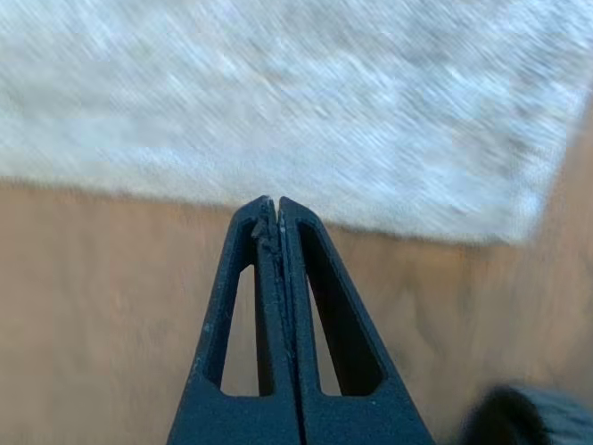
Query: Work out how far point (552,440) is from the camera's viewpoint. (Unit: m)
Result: 0.487 m
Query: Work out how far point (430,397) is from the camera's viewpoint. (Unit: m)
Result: 0.591 m
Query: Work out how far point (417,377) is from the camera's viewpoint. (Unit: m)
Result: 0.579 m
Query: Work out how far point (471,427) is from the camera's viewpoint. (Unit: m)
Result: 0.586 m
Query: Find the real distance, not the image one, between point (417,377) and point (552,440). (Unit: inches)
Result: 5.2 in
